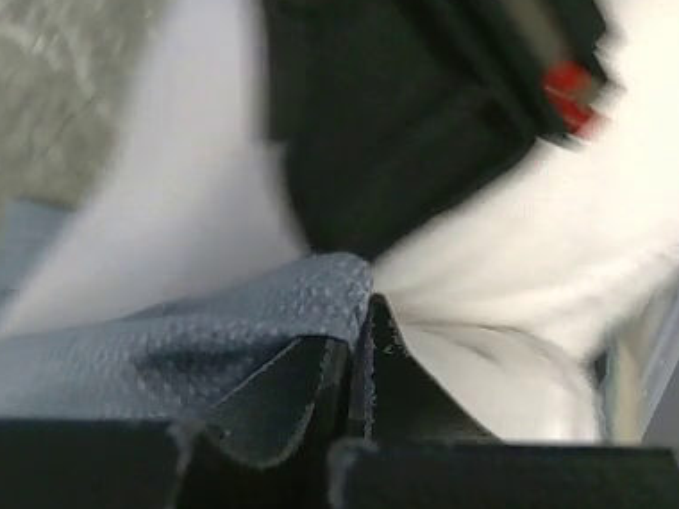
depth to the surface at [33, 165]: 40.8 centimetres
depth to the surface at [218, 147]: 16.8 centimetres
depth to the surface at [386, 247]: 16.9 centimetres
